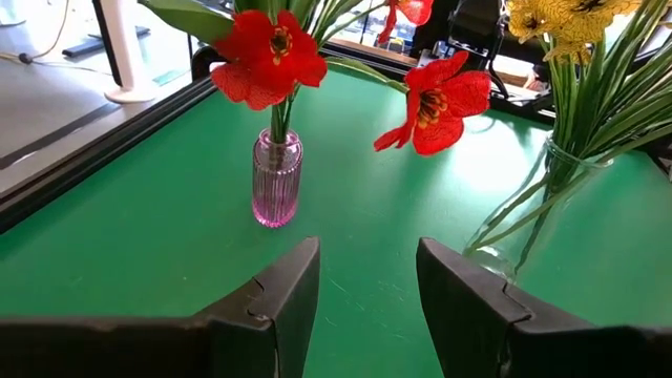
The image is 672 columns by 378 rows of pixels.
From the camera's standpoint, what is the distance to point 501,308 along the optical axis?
0.06 meters

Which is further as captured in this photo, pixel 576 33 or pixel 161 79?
pixel 161 79

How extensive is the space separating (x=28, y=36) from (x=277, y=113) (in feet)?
12.78

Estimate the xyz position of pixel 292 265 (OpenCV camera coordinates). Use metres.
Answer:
(-0.011, 0.017, 0.082)

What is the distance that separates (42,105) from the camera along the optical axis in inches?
85.99

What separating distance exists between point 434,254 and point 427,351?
19.6 cm

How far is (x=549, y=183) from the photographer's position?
25.6cm

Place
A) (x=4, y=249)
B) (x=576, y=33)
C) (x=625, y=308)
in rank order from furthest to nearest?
(x=625, y=308) > (x=4, y=249) > (x=576, y=33)

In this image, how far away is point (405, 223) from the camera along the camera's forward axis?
0.36 meters

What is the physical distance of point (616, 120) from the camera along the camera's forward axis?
209 millimetres

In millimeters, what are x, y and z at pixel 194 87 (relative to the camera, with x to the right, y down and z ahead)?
(-204, -149, 479)

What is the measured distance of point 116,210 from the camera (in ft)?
1.01

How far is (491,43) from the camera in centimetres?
57.2

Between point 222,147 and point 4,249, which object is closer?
point 4,249

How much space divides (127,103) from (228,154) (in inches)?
97.16

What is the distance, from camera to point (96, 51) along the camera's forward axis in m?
2.89

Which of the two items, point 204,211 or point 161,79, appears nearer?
point 204,211

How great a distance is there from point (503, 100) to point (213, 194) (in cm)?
54.7

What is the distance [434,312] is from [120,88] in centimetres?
299.9

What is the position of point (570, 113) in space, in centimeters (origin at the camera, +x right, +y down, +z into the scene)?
(15.3, -5.2, 22.2)

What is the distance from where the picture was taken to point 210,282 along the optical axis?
0.881 ft

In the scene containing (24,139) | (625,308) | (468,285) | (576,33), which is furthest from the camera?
(24,139)

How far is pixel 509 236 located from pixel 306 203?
19.7cm
